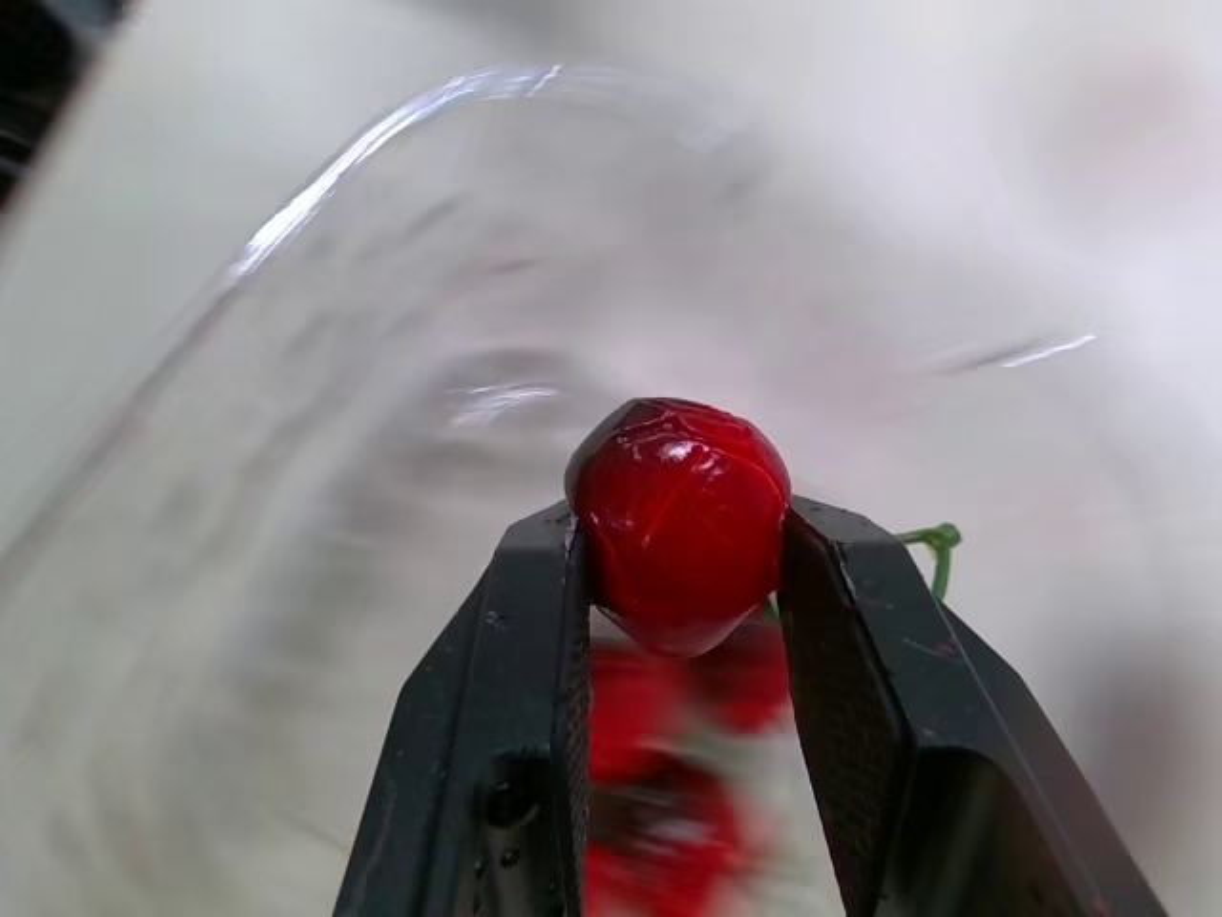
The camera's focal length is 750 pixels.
Question: Depth estimate for the single cherry at (676, 503), please. A rough figure will do.
Answer: Approximately 3 inches

Question: Tell me how wide the single cherry at (676, 503) is. A rough figure will do.
Answer: Approximately 1 inch

